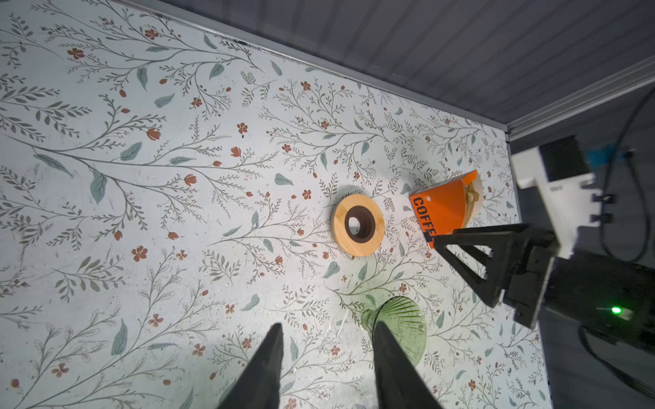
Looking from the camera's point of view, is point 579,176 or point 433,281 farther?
point 433,281

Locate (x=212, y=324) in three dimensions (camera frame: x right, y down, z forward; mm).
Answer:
(-152, 148, 303)

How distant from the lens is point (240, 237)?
33.6 centimetres

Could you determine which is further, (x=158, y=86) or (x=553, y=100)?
(x=553, y=100)

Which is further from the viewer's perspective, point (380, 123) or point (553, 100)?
point (553, 100)

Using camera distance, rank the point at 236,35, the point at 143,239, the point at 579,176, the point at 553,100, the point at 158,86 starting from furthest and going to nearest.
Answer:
the point at 553,100 > the point at 236,35 > the point at 158,86 > the point at 143,239 > the point at 579,176

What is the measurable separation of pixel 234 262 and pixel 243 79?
277 mm

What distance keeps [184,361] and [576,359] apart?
2.785ft

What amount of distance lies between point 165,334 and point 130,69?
0.335 meters

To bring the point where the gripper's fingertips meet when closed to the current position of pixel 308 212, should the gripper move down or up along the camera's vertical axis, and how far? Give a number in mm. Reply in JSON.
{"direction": "up", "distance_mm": 39}

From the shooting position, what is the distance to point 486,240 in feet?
0.717

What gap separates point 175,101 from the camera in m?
0.334

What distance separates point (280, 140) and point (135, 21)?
0.254 meters

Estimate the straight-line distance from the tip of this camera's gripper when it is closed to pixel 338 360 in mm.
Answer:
320

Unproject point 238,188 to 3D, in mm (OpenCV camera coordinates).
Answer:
(-135, -22, 347)

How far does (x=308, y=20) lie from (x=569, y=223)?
1.478 feet

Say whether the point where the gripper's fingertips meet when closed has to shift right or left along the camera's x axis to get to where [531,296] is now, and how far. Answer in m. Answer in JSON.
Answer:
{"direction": "right", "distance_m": 0.166}

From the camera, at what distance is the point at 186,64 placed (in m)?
0.350

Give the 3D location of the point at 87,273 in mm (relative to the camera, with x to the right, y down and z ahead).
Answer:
(-277, 74, 264)

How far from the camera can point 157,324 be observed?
11.05 inches

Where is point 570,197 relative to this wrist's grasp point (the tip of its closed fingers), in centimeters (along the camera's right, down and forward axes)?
(20.2, -5.7, 9.6)

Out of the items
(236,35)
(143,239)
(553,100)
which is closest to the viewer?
(143,239)

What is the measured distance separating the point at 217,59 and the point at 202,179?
19.0cm

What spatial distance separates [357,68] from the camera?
509mm

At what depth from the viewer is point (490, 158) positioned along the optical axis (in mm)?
617

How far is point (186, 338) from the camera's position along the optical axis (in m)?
0.289

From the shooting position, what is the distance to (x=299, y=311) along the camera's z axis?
0.350m
